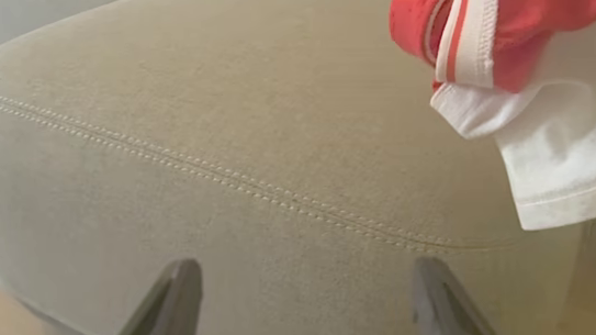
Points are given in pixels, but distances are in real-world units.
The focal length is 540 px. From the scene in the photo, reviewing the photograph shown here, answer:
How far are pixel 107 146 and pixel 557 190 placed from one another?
1.047 ft

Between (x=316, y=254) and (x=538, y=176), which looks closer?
(x=538, y=176)

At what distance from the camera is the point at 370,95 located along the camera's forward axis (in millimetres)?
418

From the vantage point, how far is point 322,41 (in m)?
0.493

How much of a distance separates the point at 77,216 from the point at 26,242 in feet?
0.298

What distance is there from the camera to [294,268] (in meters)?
0.354

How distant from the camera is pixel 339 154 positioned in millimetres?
368

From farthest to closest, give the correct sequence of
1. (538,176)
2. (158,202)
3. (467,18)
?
(158,202) > (538,176) > (467,18)

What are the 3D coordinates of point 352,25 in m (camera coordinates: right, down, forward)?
(0.052, -0.135, 0.527)

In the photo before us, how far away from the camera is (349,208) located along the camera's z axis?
344mm

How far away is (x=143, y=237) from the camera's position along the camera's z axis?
0.413m

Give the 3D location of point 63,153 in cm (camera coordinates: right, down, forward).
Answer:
(-18.5, -1.1, 43.4)

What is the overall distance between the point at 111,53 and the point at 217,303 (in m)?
0.240

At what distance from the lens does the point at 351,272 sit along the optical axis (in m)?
0.337

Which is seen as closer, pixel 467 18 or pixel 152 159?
pixel 467 18

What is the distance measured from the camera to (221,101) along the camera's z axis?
16.38 inches

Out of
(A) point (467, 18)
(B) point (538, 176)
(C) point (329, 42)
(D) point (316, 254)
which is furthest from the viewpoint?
(C) point (329, 42)

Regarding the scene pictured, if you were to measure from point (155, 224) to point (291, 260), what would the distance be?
113 mm

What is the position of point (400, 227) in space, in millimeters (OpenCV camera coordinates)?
(63, 38, 333)

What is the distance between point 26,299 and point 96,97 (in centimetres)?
25.4

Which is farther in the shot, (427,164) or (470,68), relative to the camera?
(427,164)

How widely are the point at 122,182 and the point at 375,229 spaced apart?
0.197m

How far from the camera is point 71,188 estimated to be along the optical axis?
43.5 cm
